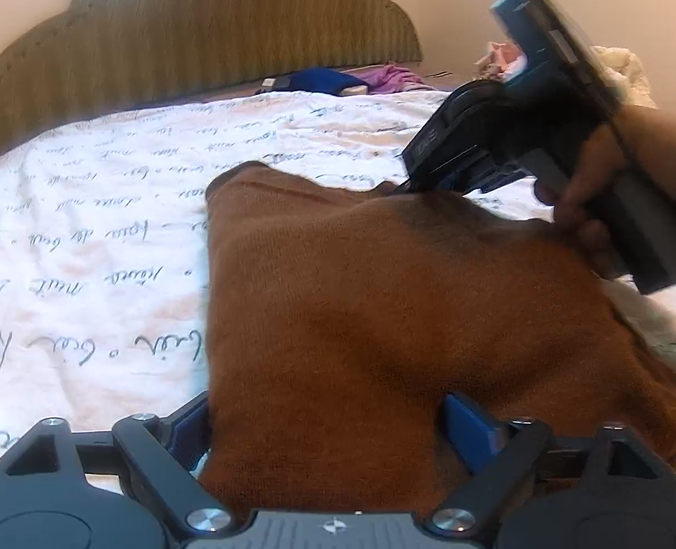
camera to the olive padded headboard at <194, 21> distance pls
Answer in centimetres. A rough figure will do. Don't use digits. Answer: One hundred one centimetres.
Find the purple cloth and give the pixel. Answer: <392, 77>
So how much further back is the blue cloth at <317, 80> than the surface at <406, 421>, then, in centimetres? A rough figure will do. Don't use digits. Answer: Eighty-six centimetres.
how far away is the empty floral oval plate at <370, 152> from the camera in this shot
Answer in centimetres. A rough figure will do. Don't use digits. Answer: Not visible.
